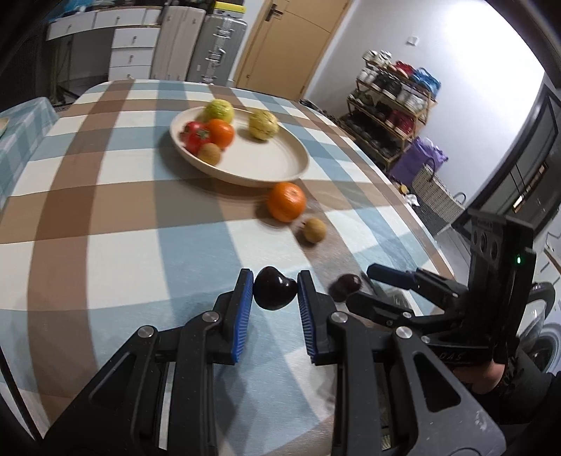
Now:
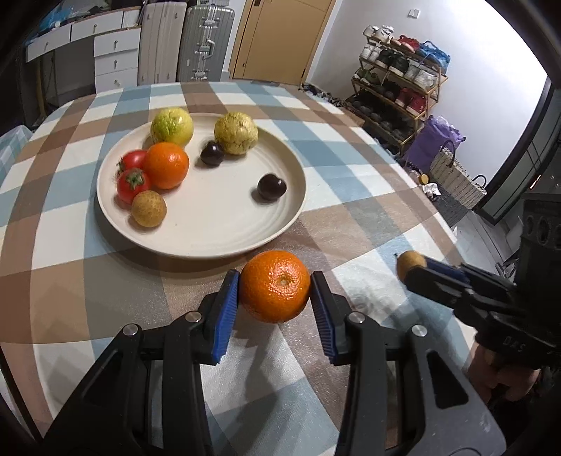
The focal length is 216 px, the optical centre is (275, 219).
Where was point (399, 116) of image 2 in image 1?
[388, 136]
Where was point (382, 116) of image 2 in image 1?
[372, 135]
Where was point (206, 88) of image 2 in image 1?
[228, 92]
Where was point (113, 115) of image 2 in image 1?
[157, 98]
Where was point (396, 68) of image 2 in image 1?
[389, 91]
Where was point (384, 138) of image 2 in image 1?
[372, 155]
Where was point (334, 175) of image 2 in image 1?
[327, 164]
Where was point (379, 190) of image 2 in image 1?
[360, 179]
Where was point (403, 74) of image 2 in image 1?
[395, 97]
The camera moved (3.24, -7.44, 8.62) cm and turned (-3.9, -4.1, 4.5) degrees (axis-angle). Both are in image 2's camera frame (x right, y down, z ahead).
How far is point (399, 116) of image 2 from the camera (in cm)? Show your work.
Same point in image 1: (388, 136)
Lens distortion: too large to triangulate
Depth: about 130.9 cm
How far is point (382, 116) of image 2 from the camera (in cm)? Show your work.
Same point in image 1: (372, 135)
Lens distortion: too large to triangulate
Depth: about 135.1 cm
